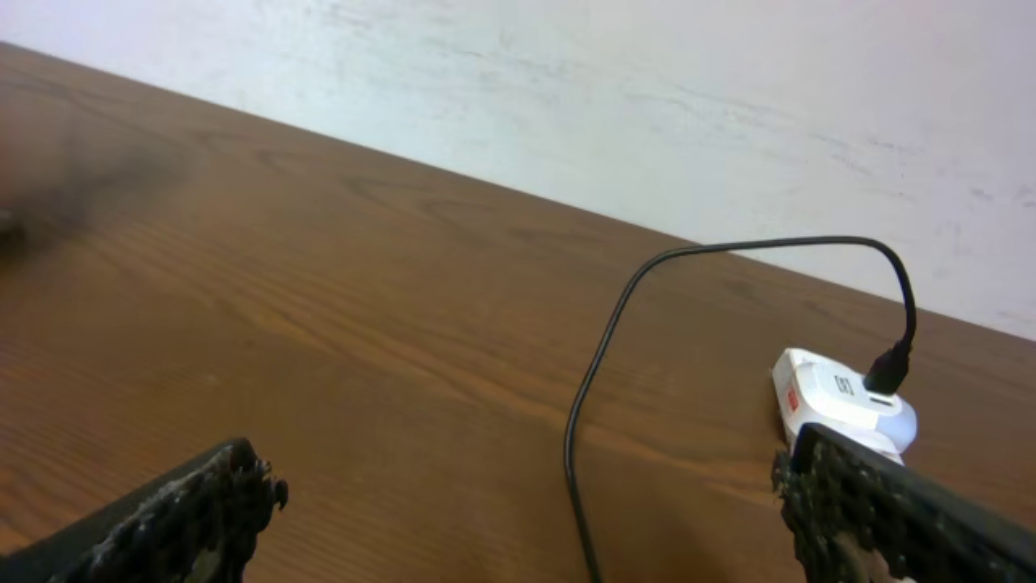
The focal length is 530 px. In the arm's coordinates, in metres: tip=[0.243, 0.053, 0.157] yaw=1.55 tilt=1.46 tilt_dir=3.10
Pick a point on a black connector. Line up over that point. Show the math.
Black connector: at (891, 366)
Going straight down, the gripper lands: below the picture
Error right in the picture ≈ 0.243 m
Error up in the picture ≈ 0.182 m
Picture right, in the arm's axes = (cos(yaw), sin(yaw)) = (cos(1.55), sin(1.55)) = (0.021, 1.000)
Picture up, in the arm's axes = (-sin(yaw), cos(yaw)) = (-1.000, 0.021)
Move = error right · picture right + error up · picture up = 0.243 · (0.021, 1.000) + 0.182 · (-1.000, 0.021) = (-0.177, 0.247) m
New position = tip + move = (0.243, 0.053) + (-0.177, 0.247) = (0.066, 0.300) m
Length of the move = √((-0.177)² + 0.247²) = 0.304 m
Lined up already (within 0.02 m)? 0.304 ≥ 0.02, so no
